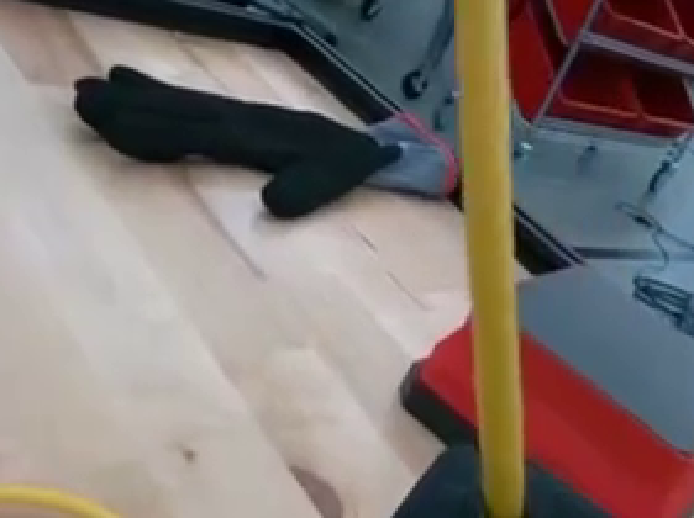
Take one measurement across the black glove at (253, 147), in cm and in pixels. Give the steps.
Physical size ≈ 14.5 cm
Edges: (82, 79), (353, 187)
Apparent size = √((353 - 82)² + (187 - 79)²) = 292 px
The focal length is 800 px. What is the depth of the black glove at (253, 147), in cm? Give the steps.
Distance from the camera = focal length · physical size / apparent size = 800 · 14.5 / 292 = 39.7 cm
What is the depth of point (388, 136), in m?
0.503
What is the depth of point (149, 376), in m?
0.268
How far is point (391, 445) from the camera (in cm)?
29.1
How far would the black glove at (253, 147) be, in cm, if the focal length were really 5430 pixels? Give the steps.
Distance from the camera = focal length · physical size / apparent size = 5430 · 14.5 / 292 = 269.6 cm
